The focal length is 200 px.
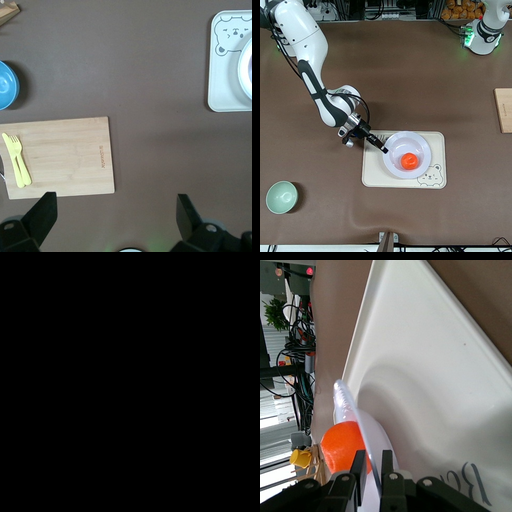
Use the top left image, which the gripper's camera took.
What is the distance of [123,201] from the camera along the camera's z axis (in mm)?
646

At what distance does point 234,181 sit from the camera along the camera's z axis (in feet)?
2.067

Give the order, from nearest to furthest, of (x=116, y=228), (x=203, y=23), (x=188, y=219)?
(x=188, y=219) → (x=203, y=23) → (x=116, y=228)

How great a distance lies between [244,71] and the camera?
0.563 metres

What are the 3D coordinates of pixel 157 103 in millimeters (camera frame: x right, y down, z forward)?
(90, -65, 584)

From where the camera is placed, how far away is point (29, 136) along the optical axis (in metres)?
0.593

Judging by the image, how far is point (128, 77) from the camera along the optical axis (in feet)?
1.871

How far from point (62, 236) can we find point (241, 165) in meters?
0.624

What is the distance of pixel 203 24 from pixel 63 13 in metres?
0.371

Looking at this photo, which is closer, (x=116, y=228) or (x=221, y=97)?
(x=221, y=97)

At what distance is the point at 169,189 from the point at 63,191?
13.11 inches

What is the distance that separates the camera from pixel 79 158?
23.92 inches

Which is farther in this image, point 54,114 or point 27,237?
point 54,114

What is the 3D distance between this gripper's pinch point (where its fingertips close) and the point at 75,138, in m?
0.454

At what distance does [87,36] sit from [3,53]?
233 millimetres

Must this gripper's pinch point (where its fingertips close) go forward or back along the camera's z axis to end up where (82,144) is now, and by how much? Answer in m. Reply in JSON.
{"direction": "forward", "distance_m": 0.435}

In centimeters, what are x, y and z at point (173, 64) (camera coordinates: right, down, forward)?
(13.0, -17.1, 56.2)

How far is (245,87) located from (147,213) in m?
0.484

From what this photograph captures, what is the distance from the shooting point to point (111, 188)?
626 millimetres

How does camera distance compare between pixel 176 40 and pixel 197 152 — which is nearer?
pixel 176 40

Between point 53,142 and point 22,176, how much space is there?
0.474 feet

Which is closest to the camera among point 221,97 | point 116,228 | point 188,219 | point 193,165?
point 188,219

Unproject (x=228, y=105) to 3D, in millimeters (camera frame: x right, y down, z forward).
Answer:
(295, -60, 580)

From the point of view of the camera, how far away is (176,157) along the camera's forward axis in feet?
2.021

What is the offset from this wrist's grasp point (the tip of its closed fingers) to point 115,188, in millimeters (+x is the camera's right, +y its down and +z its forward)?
(-26, 131, 473)

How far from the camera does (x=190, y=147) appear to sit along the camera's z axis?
1.999 feet

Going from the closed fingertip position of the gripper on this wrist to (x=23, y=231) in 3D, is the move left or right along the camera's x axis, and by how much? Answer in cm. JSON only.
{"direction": "left", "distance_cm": 4.3}
